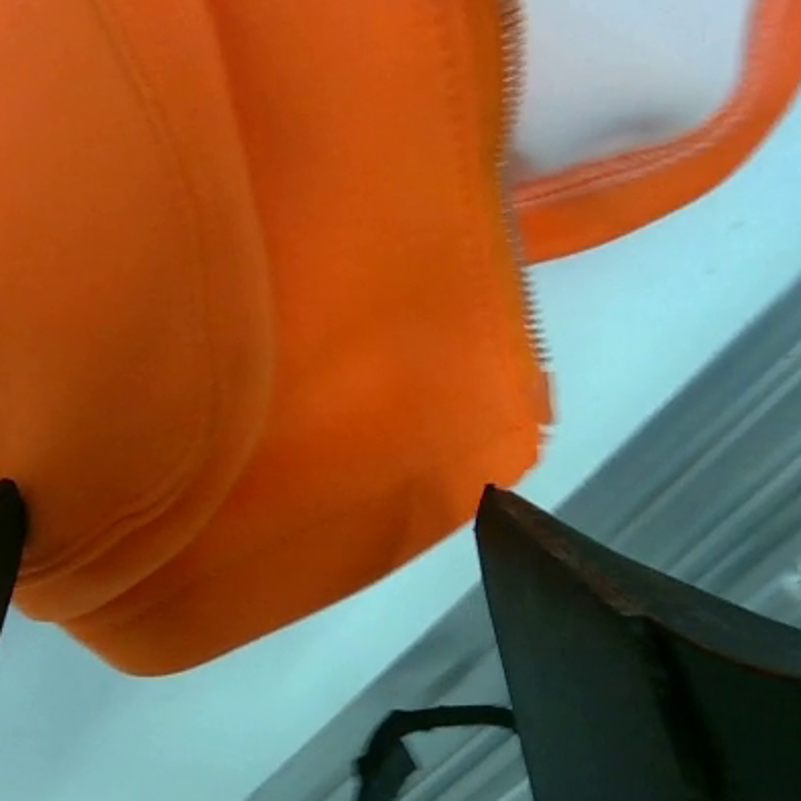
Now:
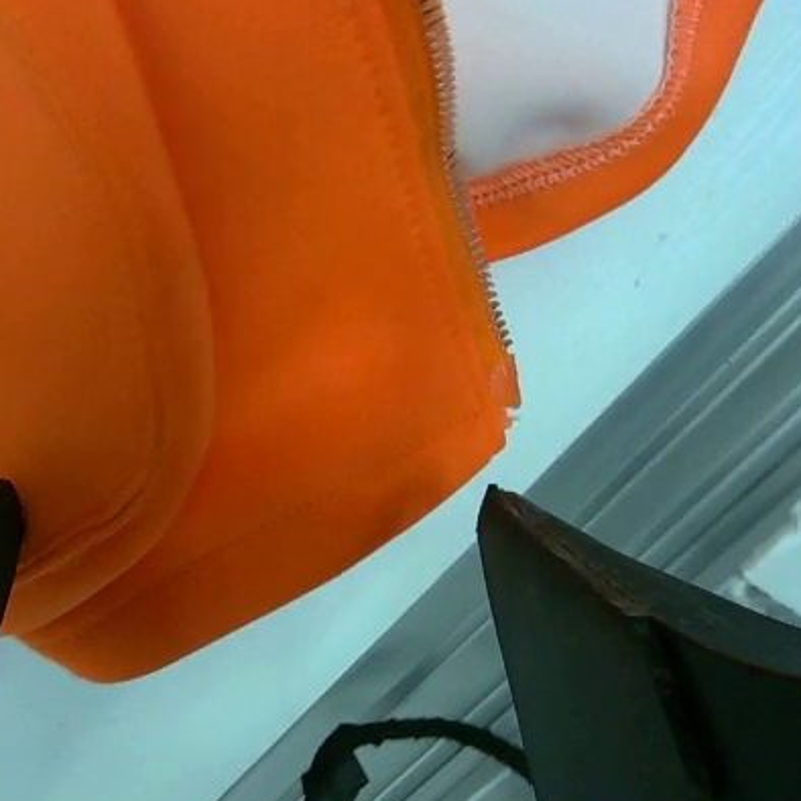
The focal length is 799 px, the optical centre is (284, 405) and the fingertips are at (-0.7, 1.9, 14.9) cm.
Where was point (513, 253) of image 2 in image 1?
[573, 250]
